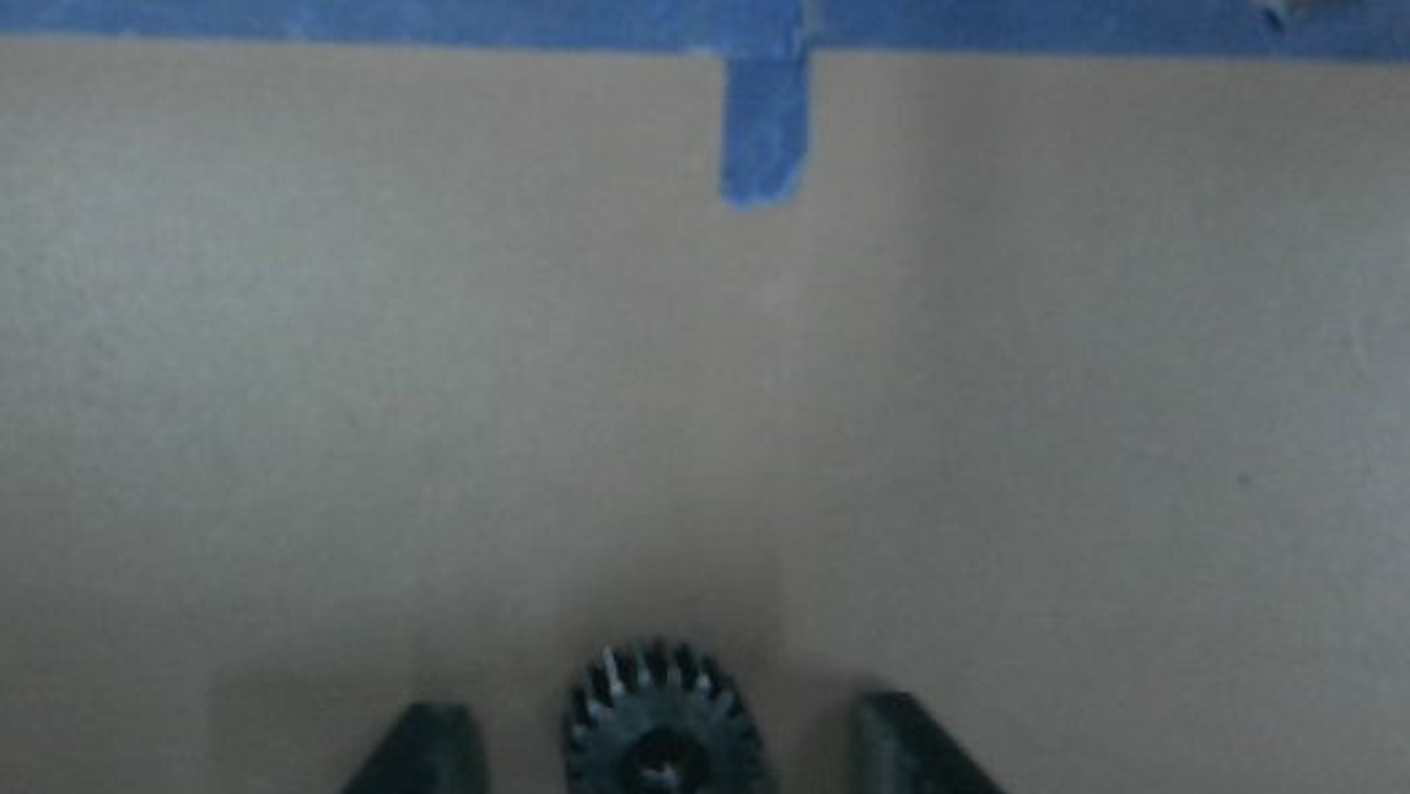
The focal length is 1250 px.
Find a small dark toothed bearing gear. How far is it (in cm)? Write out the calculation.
Pixel: (660, 736)
Edges: (567, 760), (756, 733)
Span in pixels = √((756 − 567)² + (760 − 733)²) = 191 px
Actual span ≈ 2.2 cm
Distance from the camera = focal length × actual span / span in pixels = 1250 × 2.2 / 191 = 14.4 cm
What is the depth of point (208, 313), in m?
0.141
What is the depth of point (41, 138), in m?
0.138
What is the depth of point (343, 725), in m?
0.146
